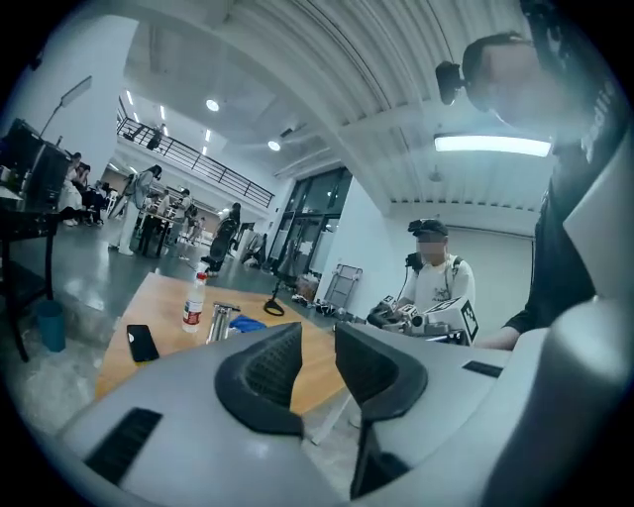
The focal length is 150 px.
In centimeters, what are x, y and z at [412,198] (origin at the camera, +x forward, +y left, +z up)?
(254.1, -186.5, 103.4)

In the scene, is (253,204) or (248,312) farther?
(253,204)

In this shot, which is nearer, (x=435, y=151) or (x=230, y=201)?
(x=435, y=151)

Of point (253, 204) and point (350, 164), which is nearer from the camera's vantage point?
point (350, 164)

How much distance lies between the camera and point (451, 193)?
1.93 m

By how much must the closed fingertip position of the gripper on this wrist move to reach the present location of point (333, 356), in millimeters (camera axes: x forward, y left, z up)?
(526, -72, -460)

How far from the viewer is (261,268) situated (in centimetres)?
533.3

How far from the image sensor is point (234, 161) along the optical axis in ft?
15.49

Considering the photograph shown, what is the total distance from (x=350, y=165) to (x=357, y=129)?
0.57m

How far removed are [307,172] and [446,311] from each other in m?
6.13

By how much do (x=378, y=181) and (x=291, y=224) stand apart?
3.70m

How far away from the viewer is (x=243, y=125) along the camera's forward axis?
3.45 metres

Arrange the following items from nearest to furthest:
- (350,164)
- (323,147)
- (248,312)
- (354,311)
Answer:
1. (248,312)
2. (350,164)
3. (354,311)
4. (323,147)

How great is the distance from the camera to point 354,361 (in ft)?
0.25

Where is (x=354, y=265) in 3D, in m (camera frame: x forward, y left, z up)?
(3.164, -0.804, -0.313)

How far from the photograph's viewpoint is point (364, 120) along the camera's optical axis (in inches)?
53.98

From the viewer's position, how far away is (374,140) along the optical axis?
1595 mm

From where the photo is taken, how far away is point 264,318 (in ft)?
2.65

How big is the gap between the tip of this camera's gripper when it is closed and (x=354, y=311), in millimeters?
3087

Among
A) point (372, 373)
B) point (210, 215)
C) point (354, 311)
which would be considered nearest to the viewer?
point (372, 373)

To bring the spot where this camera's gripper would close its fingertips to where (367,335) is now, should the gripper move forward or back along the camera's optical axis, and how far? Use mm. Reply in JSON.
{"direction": "back", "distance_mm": 33}

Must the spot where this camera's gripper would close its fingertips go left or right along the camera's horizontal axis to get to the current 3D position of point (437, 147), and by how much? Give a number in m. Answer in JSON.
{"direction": "right", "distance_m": 1.177}

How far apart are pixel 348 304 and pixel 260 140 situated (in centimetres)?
551.4

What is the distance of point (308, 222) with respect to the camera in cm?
503.6

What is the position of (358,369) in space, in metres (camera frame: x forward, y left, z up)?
(0.074, -0.024, -0.070)

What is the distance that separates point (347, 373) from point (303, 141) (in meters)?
5.10

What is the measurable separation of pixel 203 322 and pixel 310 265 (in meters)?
3.92
